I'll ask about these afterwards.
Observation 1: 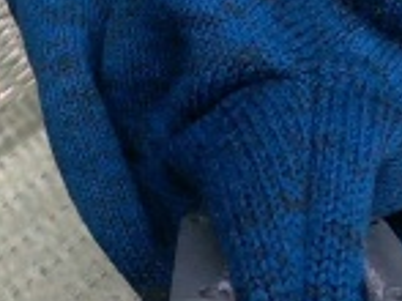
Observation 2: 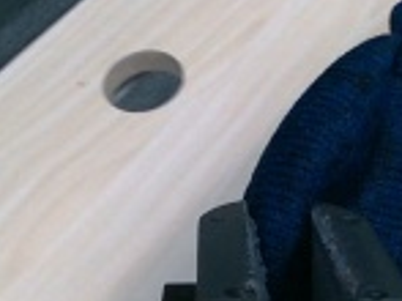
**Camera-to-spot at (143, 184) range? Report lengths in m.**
0.33 m, roughly.

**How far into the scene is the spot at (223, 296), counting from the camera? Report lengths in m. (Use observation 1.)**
Around 0.08 m.

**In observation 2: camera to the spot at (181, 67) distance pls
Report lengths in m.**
Close to 0.38 m.

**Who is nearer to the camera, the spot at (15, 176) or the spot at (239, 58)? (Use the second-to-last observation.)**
That would be the spot at (239, 58).

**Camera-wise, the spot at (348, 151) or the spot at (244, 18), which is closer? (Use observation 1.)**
That's the spot at (348, 151).

